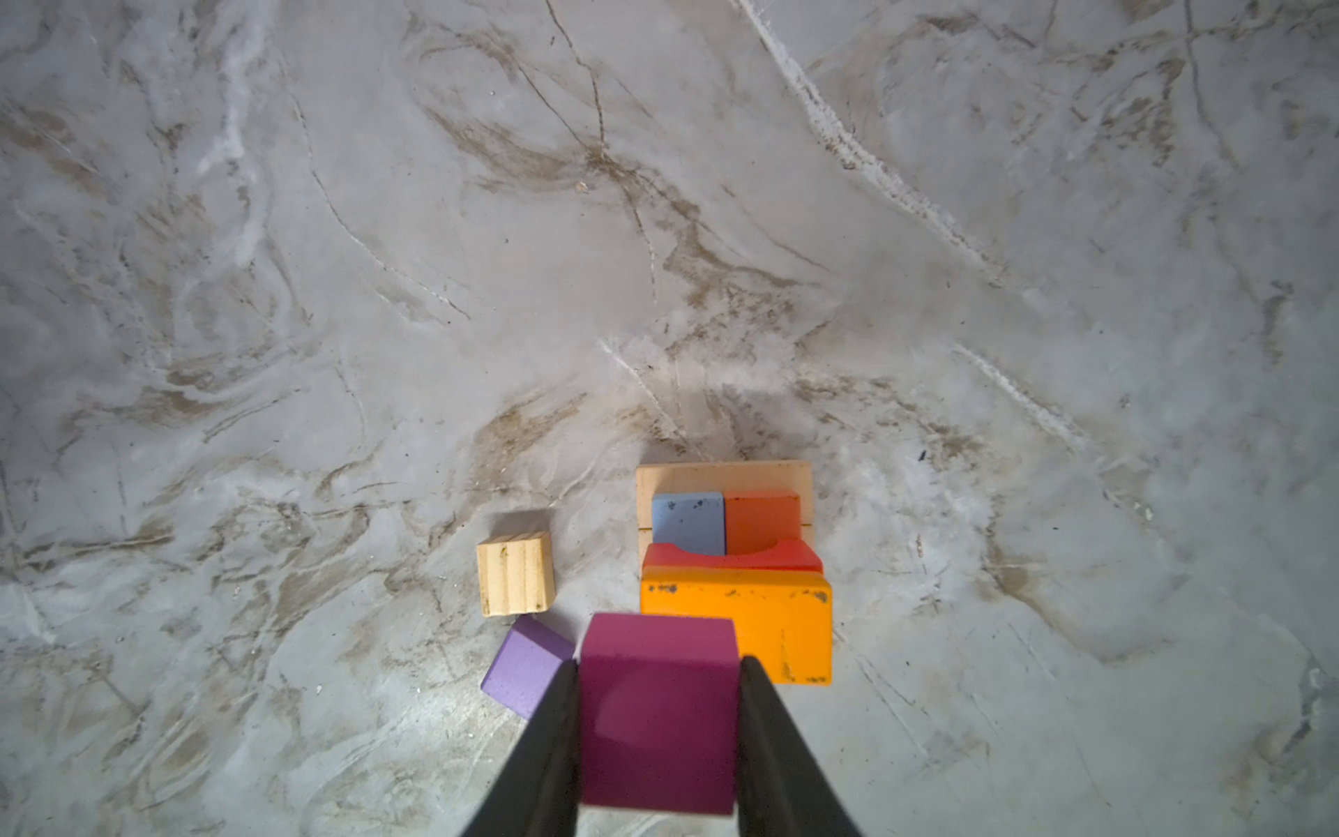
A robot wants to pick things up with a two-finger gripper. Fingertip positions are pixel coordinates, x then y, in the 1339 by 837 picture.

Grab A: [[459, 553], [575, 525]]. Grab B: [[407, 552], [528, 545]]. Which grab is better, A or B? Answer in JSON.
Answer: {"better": "A", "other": "finger_hits_object"}

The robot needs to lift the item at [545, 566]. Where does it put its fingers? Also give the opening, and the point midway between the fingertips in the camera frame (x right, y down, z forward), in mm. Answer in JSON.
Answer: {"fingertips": [[464, 575], [576, 562]], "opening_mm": 52, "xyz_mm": [-64, 66, 216]}

